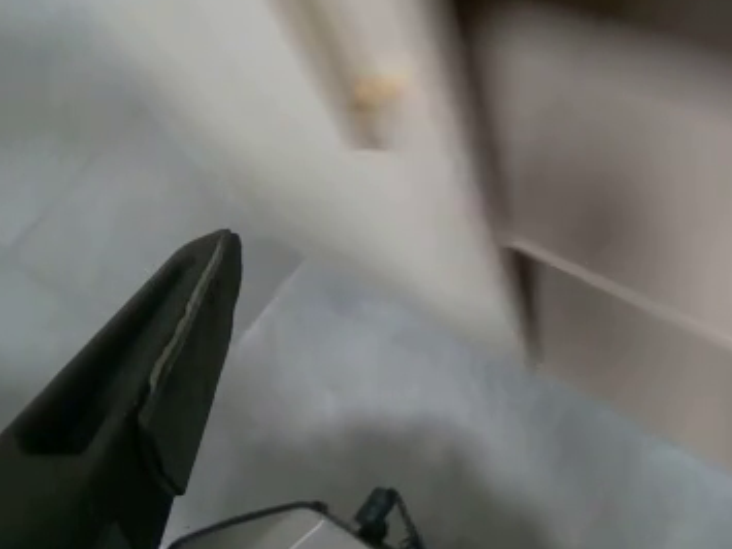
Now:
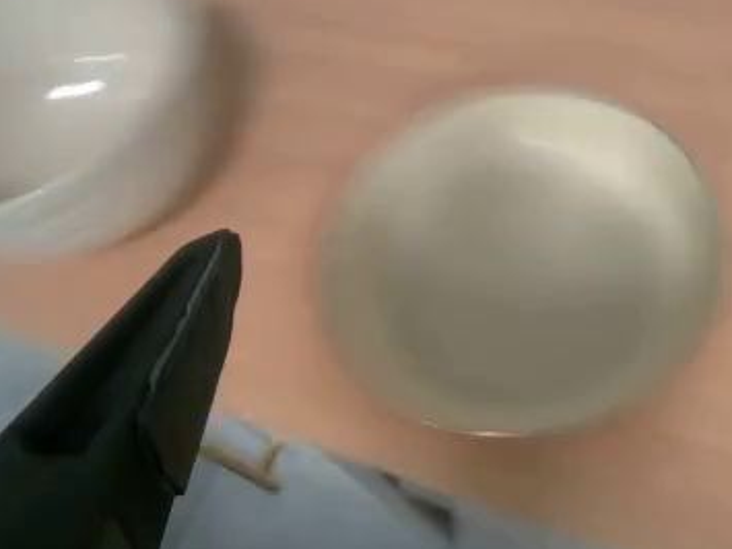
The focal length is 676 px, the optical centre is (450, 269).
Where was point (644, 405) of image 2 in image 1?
out of view
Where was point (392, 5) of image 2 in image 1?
out of view
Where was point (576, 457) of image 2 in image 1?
out of view
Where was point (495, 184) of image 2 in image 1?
out of view
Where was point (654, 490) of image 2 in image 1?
out of view
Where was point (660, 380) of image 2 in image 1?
out of view
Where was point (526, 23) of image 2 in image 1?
out of view
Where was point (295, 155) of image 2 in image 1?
out of view
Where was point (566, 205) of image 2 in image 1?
out of view
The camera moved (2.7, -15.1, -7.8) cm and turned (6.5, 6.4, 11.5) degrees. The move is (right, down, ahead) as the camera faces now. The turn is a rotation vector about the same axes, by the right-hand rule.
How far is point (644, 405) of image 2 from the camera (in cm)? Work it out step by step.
Match in image 1: out of view, so can't triangulate
Estimated depth: about 20.9 cm
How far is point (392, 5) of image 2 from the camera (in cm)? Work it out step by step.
Match in image 1: out of view, so can't triangulate
Estimated depth: about 35.7 cm
